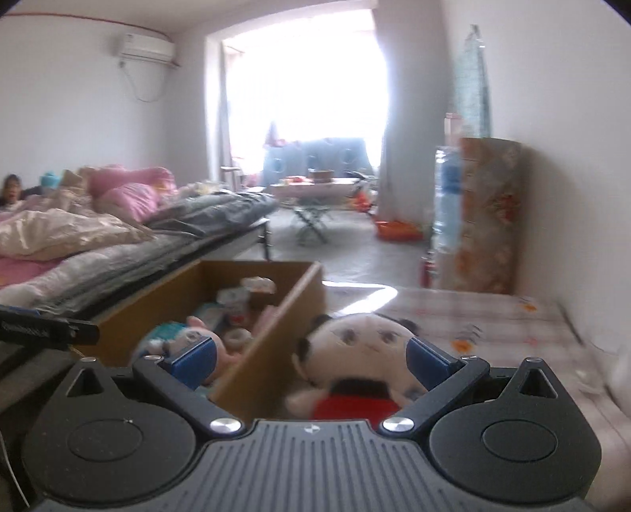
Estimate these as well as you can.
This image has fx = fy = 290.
Operator: Could you estimate how far the bed at pixel 128,236 is from the camera (centimeters)? Answer in JSON.
Robot: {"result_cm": 77.1}
Operator: What is the depth value of point 242,64 (centimeters)? Answer in JSON.
Robot: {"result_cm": 326.3}
Operator: farther from camera: point 501,250 or point 148,192? Answer in JSON.
Robot: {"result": "point 148,192"}
Operator: Kindly provide the distance between the bed at pixel 128,236 and point 375,344. (Unit: centimeters) Answer in JSON.
Robot: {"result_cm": 80.9}
Operator: Give me the range from the camera to point 364,100. (Unit: centimeters) Answer in JSON.
Robot: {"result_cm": 317.3}
